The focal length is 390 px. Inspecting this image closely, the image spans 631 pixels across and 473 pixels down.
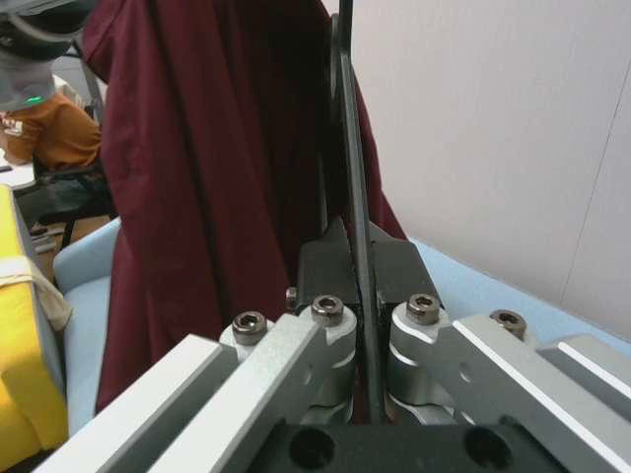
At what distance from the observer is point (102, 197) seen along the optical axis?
1610 millimetres

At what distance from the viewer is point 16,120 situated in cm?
143.1
